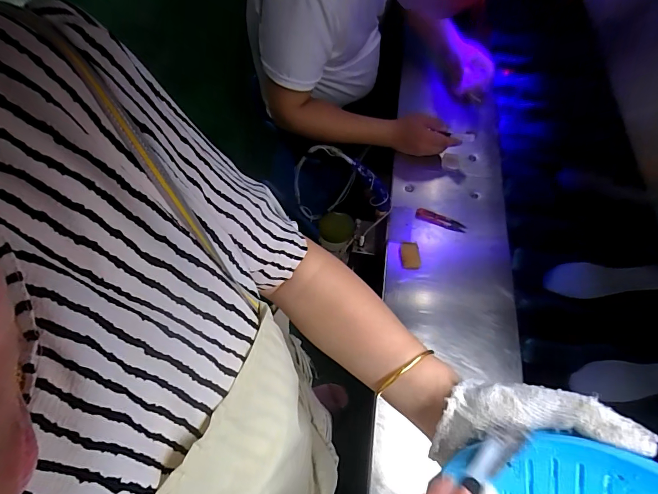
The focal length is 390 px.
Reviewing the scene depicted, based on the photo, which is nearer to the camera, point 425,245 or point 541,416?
point 541,416

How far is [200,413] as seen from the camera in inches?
8.22

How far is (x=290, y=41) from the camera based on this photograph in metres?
0.708

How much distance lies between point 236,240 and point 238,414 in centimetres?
11.2

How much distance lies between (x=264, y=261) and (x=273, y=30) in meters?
0.564

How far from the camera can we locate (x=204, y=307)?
22.2 centimetres

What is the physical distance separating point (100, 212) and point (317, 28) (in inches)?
24.92

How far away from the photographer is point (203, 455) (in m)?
0.203

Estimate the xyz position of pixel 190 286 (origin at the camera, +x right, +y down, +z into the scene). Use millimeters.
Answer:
(-77, 22, 216)

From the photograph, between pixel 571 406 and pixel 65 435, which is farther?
pixel 571 406

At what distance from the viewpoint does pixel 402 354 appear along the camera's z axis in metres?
0.317

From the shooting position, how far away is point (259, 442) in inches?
9.09

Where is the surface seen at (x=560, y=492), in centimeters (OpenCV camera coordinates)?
(14.5, 15.4, 24.4)

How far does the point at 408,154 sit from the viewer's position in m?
0.855

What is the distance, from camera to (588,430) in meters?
0.240

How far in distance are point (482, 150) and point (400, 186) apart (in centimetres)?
21.0

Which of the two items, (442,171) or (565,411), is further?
(442,171)

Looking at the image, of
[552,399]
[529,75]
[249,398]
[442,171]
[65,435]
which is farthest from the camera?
[529,75]

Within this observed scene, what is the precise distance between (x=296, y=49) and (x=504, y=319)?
0.615 m

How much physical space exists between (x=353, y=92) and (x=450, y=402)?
84.3cm

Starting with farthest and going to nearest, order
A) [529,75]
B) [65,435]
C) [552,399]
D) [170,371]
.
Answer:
1. [529,75]
2. [552,399]
3. [170,371]
4. [65,435]

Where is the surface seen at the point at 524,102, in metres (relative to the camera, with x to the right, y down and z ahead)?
(0.498, -0.367, 0.991)

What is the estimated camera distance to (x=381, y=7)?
85.7cm
